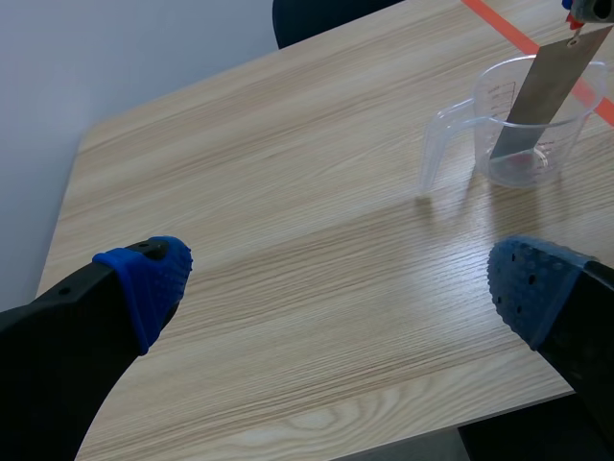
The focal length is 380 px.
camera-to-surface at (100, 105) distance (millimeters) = 648
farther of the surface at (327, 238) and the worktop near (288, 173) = worktop near (288, 173)
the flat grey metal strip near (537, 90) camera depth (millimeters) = 282
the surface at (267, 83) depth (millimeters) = 572
